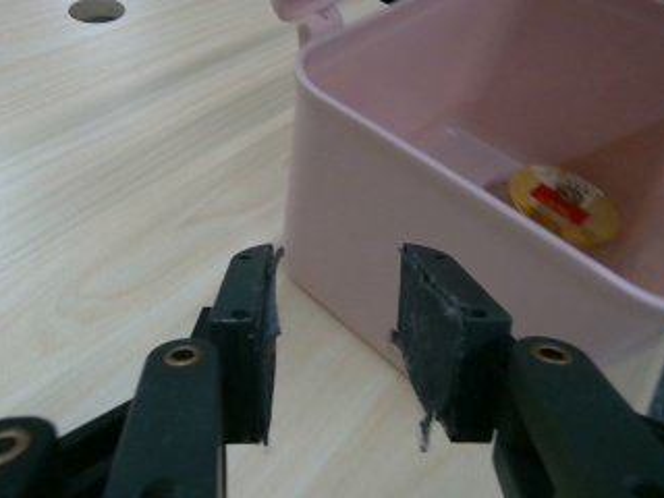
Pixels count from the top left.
Checking: how far is the box wall located at (x=351, y=227) from my camera right now? (Unit: m) A rough figure will do.
=> 0.19
How far back from the lens is the spot at (x=532, y=401)? (Unit: m) A rough figure will do.
=> 0.06
Is the spot at (x=144, y=198) located more distant from the camera compared to the spot at (x=281, y=380)?
=> yep
